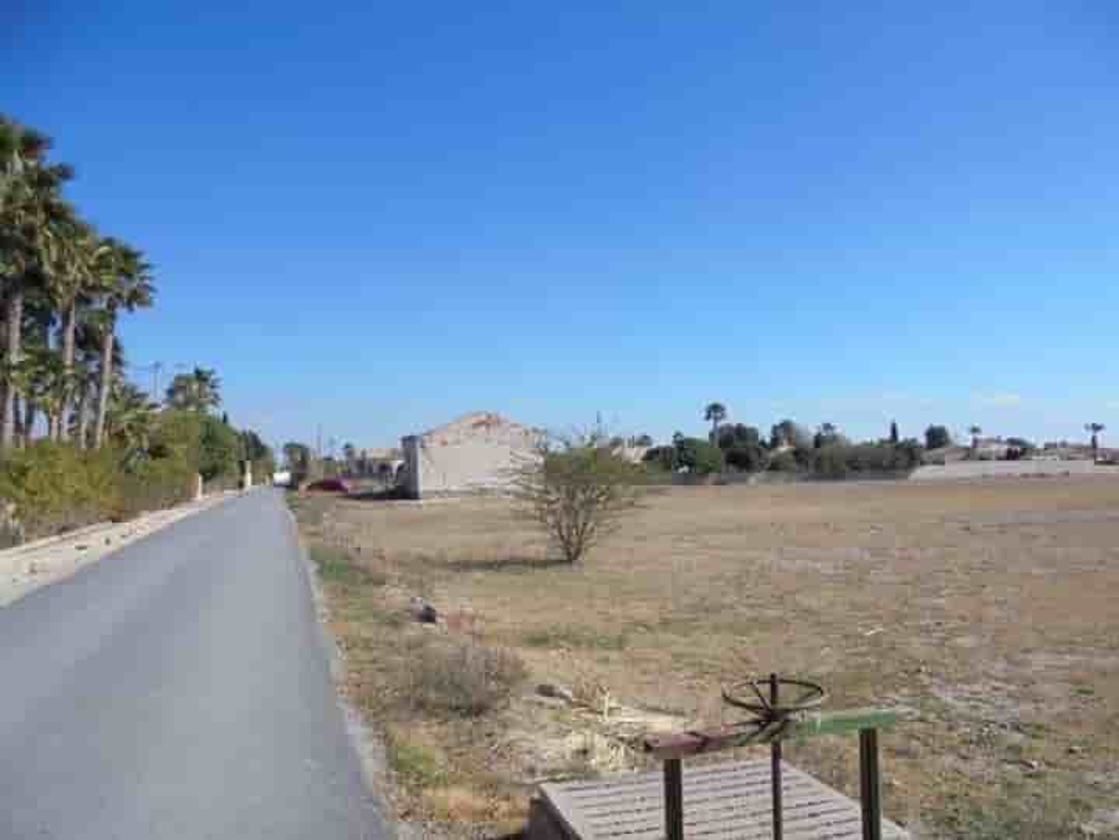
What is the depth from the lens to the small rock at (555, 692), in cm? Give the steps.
Opposite edges: (535, 687), (574, 697)
Real size parallel to the image plane ≈ 36.2 cm
Size in the image = √((574 - 535)² + (697 - 687)²) = 40 px
Focal length ≈ 1010 px
Distance from the camera = focal length · real size / size in the image = 1010 · 36.2 / 40 = 914.0 cm
